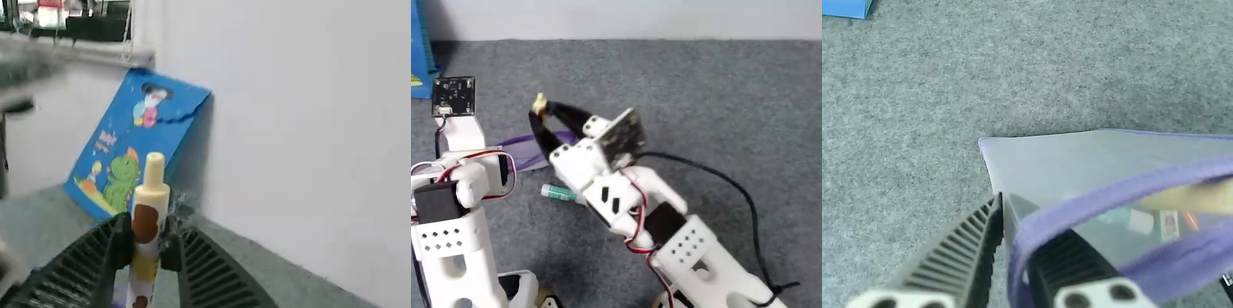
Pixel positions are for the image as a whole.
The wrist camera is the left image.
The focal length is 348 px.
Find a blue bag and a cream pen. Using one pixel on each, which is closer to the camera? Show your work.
Blue bag: pixel (140, 148), depth ≈ 53.7 cm
Cream pen: pixel (150, 183), depth ≈ 11.7 cm
Depths: 11.7 < 53.7
Answer: cream pen
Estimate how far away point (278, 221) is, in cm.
49.4
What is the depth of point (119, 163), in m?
0.548
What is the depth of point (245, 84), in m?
0.500
